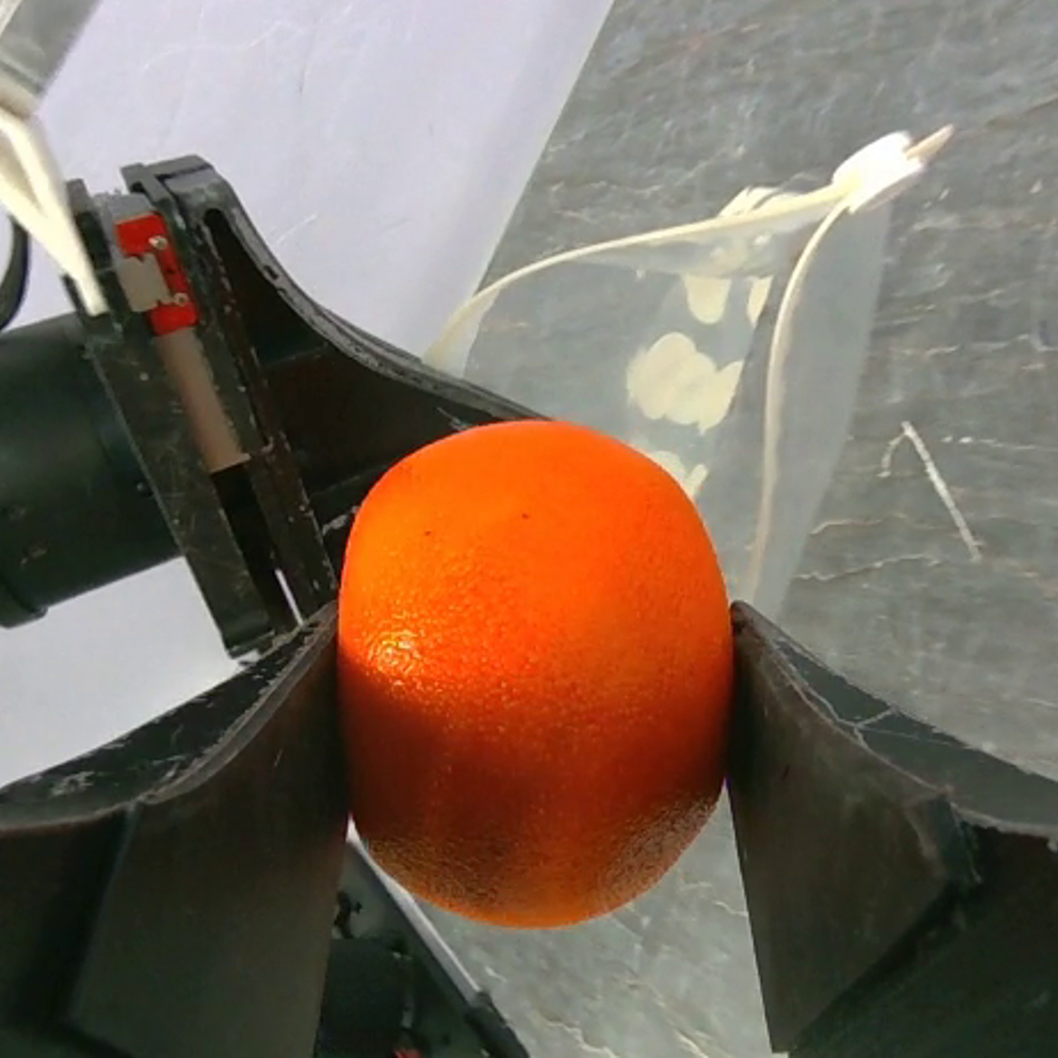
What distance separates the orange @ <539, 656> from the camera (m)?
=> 0.110 m.
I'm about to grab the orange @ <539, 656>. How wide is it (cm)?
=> 5.3 cm.
